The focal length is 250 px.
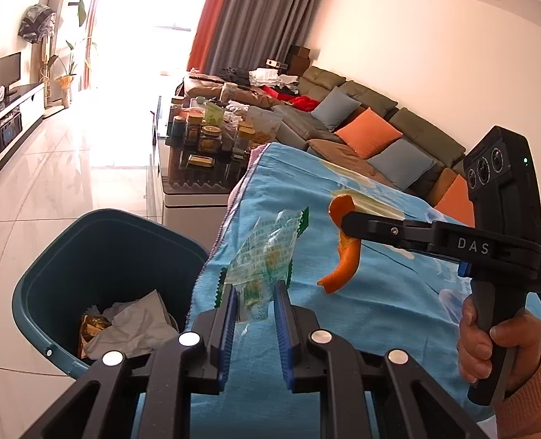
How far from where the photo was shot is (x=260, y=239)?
0.443 ft

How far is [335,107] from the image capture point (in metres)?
2.15

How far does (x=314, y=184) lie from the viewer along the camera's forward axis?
37.0cm

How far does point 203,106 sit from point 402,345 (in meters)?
1.24

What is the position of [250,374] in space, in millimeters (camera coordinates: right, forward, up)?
(-11, 136, -97)

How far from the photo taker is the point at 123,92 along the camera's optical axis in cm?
265.3

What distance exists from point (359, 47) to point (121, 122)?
2.71m

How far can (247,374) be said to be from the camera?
135 mm

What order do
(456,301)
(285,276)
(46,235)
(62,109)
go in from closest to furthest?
(285,276), (456,301), (46,235), (62,109)

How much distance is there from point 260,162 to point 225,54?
340.1cm

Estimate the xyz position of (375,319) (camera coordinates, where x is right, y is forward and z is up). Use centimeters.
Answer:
(9.7, 20.4, -9.0)

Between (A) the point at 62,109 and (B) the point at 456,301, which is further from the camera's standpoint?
(A) the point at 62,109

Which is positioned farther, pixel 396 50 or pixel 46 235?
pixel 396 50

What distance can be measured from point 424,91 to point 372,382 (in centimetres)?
244.5

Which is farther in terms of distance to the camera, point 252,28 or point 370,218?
point 252,28

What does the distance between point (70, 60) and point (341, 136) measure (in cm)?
306.7

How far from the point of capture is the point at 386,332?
0.20 metres

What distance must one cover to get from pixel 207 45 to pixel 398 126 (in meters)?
2.61

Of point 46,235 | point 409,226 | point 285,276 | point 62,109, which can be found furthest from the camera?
point 62,109

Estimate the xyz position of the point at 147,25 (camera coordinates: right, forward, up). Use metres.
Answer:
(-1.663, 2.445, 2.755)

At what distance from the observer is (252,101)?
2196 millimetres

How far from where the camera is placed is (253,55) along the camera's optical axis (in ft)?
10.07

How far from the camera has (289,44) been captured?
121.97 inches
